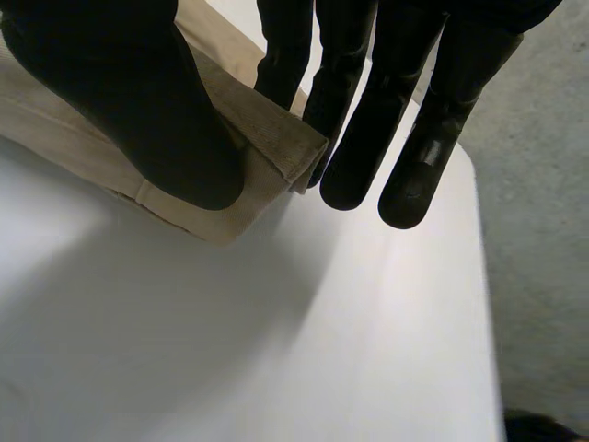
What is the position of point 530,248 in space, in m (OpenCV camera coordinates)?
(0.467, 0.059, 0.702)

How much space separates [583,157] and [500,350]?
1.649 ft

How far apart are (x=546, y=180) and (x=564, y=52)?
210mm

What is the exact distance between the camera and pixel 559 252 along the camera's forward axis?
68.6cm

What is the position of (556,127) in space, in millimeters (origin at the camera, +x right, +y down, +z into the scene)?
(431, -147, 584)

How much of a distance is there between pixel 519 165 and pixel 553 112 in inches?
3.82

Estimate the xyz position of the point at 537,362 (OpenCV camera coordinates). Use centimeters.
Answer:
(57.9, 34.0, 84.6)

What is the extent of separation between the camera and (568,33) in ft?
1.704

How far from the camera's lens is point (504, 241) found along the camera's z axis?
71.5 cm

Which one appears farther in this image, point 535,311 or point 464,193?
point 535,311

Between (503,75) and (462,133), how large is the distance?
10.8cm

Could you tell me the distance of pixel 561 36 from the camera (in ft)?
1.718

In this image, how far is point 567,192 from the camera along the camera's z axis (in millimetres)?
628

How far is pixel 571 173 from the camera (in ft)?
2.001

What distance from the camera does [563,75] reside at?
0.546 metres

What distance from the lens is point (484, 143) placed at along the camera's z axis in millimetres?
634

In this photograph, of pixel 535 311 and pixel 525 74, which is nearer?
pixel 525 74

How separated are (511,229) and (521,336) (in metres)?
0.297

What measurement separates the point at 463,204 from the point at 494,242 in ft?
0.930

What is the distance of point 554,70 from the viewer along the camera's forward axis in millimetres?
547
